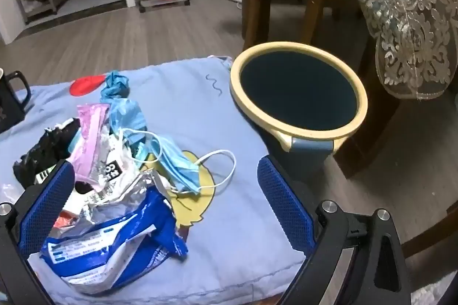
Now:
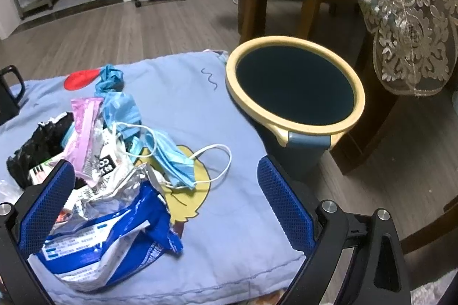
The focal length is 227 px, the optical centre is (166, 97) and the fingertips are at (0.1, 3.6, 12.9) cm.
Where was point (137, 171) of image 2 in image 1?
[144, 177]
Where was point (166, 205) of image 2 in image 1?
[172, 210]
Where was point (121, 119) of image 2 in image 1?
[126, 125]
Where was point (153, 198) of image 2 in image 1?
[159, 203]
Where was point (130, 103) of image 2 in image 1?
[136, 109]
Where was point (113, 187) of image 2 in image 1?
[119, 192]
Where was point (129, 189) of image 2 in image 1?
[136, 194]
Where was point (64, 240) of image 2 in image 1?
[71, 244]
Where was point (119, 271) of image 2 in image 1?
[124, 274]
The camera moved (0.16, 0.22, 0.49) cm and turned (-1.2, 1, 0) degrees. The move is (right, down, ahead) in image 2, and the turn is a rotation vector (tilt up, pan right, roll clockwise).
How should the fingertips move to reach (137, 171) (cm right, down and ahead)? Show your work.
In image 1: (144, 177)
Lens distortion: small
Corrected for the turn = (144, 177) rotated by (1.2, -1, 0) degrees = (140, 172)
Shift in x = 140 - 137 = 3 px, too small to triangulate
Estimated depth ~ 20.2 cm
Right of the camera ~ -2.7 cm
Down from the camera ~ 7.0 cm
From the fingertips = (right, down, depth) - fingertips = (-2.7, 7.0, 20.2) - (0.1, 3.6, 12.9) = (-2.8, 3.4, 7.3) cm
Between the fingers? no
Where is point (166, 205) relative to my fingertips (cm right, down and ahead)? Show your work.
In image 1: (172, 210)
Lens distortion: too large to triangulate
Estimated depth ~ 18.8 cm
Right of the camera ~ 0.0 cm
Down from the camera ~ 9.8 cm
From the fingertips = (right, down, depth) - fingertips = (0.0, 9.8, 18.8) - (0.1, 3.6, 12.9) = (-0.1, 6.2, 5.9) cm
Between the fingers? no
